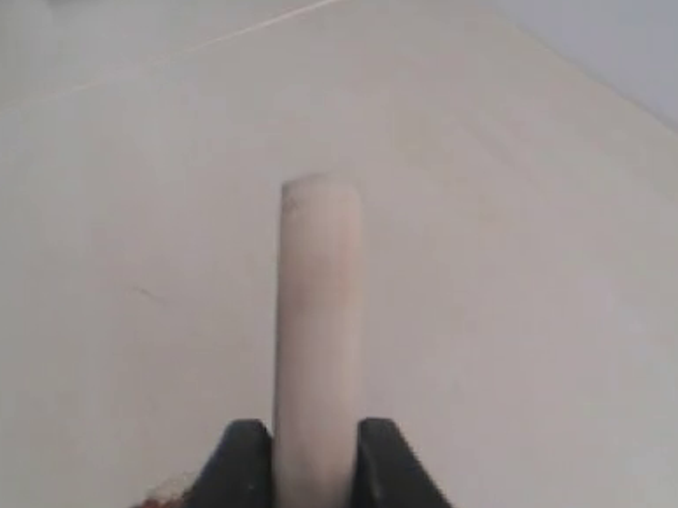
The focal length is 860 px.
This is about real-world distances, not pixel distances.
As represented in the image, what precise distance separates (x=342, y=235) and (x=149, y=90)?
74.3cm

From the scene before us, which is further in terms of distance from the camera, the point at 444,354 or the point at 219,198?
the point at 219,198

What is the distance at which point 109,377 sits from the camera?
501mm

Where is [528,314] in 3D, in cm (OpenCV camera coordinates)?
(10.2, 3.3, 47.2)

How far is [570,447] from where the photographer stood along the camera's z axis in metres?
0.400

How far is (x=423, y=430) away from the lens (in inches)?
16.74

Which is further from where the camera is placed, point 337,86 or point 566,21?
point 337,86

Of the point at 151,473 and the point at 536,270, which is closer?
the point at 151,473

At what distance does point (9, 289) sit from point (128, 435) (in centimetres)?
18.9

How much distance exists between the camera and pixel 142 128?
0.743 meters

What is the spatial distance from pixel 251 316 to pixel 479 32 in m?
0.367

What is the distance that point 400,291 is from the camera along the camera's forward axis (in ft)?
1.663

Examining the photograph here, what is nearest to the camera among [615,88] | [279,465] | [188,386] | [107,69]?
[279,465]

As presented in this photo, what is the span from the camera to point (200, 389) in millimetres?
478

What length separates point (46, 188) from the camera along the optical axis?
0.696 meters

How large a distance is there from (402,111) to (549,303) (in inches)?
9.79

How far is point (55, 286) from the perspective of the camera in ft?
1.921

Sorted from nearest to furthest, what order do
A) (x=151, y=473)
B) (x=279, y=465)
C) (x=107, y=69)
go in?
(x=279, y=465) → (x=151, y=473) → (x=107, y=69)

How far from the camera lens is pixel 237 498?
9.3 cm

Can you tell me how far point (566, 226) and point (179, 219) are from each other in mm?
268

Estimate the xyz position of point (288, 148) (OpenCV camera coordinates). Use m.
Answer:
(-0.039, -0.082, 0.666)

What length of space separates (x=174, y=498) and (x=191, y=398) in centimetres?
6.5

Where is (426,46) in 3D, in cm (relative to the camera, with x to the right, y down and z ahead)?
(7.6, -18.0, 75.1)
